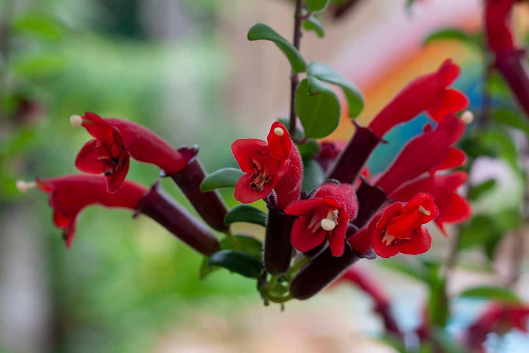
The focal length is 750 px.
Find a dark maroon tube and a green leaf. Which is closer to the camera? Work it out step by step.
Dark maroon tube: pixel (198, 197), depth ≈ 17.9 cm
Green leaf: pixel (490, 294), depth ≈ 24.1 cm
Compare the depths: 17.9 < 24.1
Closer to the camera: dark maroon tube
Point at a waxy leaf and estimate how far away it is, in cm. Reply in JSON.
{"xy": [317, 108], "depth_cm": 16.9}
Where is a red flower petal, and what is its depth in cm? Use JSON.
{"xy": [305, 235], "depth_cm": 15.5}
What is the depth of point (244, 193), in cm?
15.0
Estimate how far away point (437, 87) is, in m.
0.184
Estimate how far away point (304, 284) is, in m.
0.169
